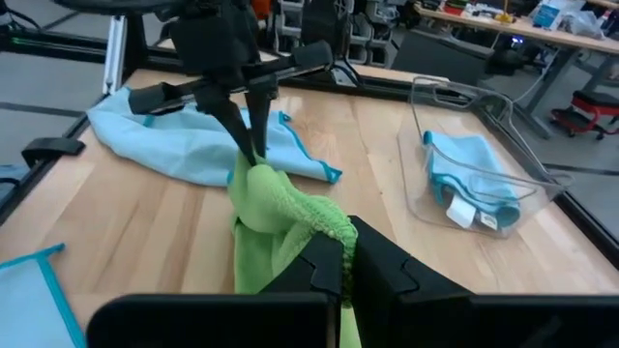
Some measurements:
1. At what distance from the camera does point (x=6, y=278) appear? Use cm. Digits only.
26.4
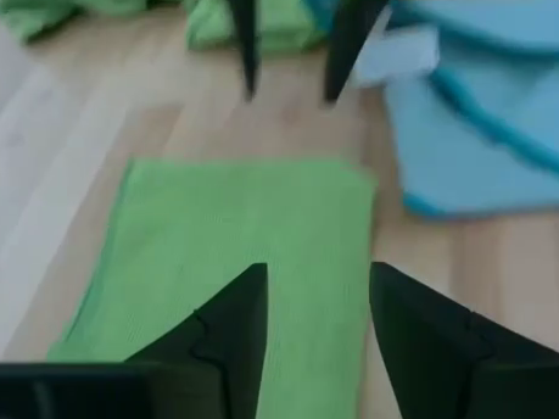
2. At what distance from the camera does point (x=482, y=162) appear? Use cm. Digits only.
20.5
